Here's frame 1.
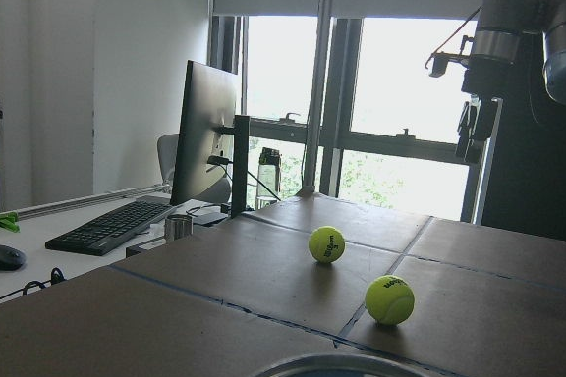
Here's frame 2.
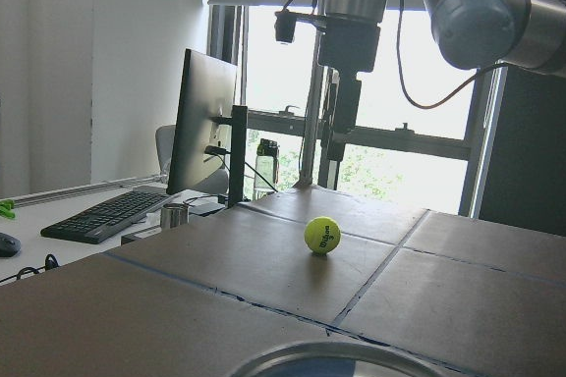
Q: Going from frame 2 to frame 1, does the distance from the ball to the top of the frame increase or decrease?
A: Increase.
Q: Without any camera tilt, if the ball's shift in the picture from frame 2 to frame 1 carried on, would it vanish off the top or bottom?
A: Bottom.
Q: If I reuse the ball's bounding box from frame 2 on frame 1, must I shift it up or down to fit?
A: Down.
